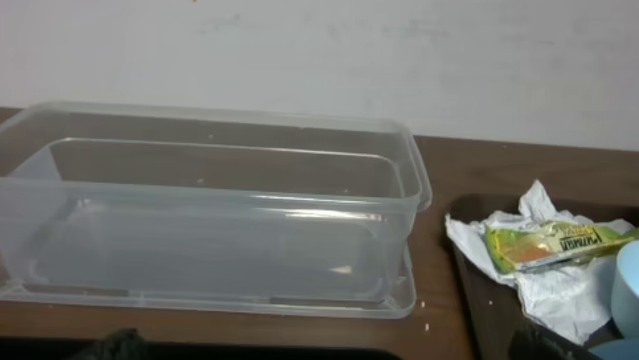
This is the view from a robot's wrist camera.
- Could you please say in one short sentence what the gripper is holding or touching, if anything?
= The gripper does not appear to be holding or touching anything.
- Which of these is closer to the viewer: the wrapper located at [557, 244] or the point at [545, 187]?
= wrapper located at [557, 244]
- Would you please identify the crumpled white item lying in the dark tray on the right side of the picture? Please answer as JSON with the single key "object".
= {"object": "crumpled white tissue or paper"}
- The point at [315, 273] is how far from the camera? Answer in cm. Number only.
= 32.2
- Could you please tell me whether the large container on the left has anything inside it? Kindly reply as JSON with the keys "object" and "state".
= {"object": "large container on the left", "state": "empty"}
